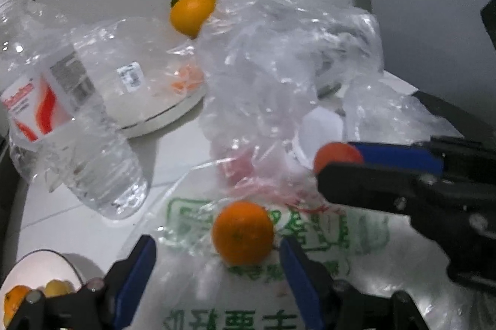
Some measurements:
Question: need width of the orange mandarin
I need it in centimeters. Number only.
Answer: 3.9

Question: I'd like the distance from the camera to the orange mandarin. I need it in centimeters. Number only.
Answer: 13.0

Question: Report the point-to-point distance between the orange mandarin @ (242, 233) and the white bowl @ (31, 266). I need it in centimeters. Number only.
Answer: 21.0

